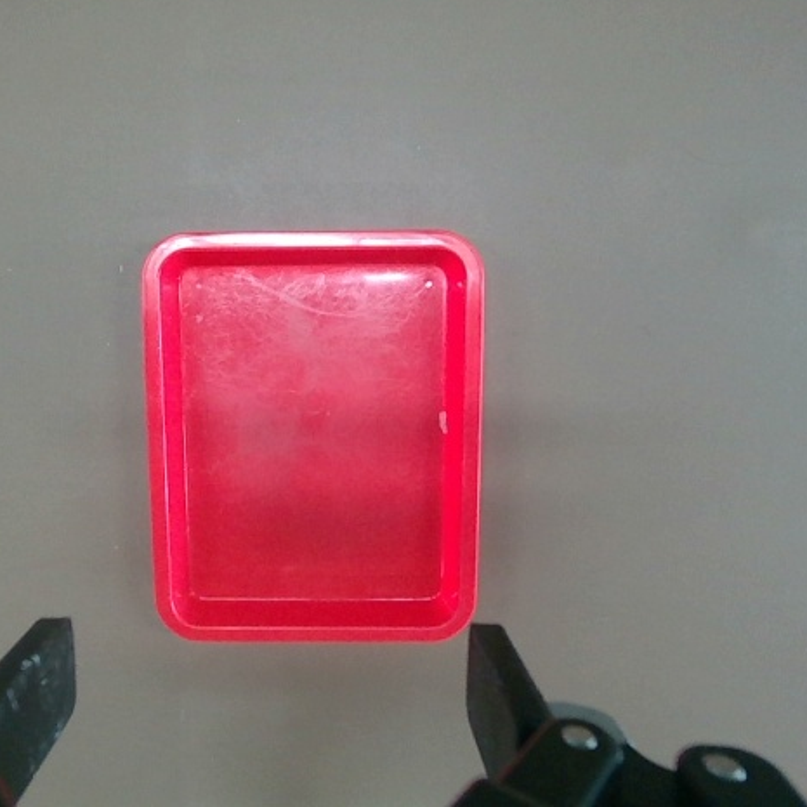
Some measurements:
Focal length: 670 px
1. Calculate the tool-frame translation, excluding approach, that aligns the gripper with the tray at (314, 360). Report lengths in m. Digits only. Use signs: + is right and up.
(0.009, 0.041)
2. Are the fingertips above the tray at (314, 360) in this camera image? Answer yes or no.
No
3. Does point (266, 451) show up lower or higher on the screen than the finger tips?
Higher
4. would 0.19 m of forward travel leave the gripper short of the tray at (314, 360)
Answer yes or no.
Yes
